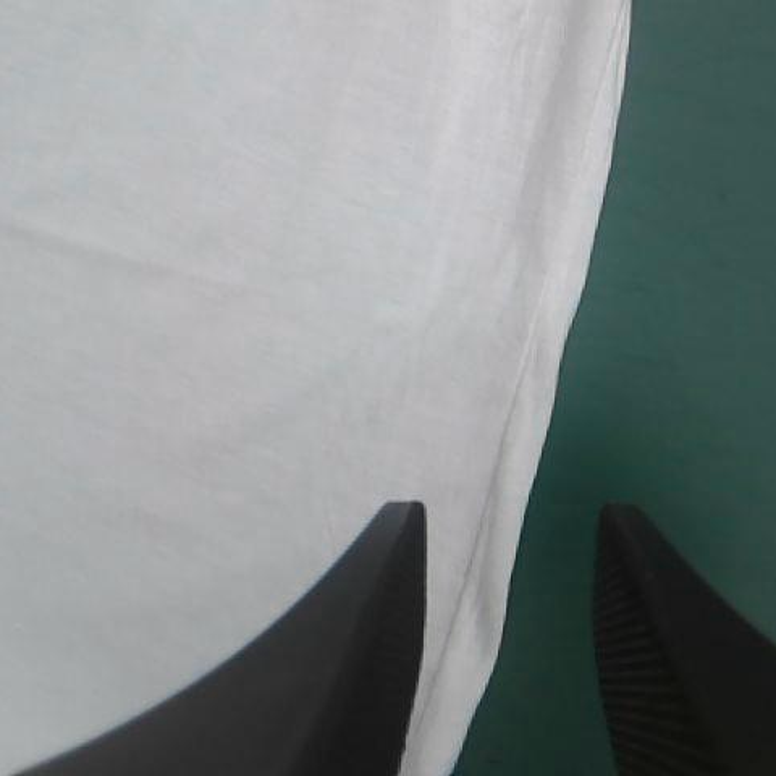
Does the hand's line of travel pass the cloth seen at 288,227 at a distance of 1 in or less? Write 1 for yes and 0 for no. 0
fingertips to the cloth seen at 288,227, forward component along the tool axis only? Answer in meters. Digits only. 0.144
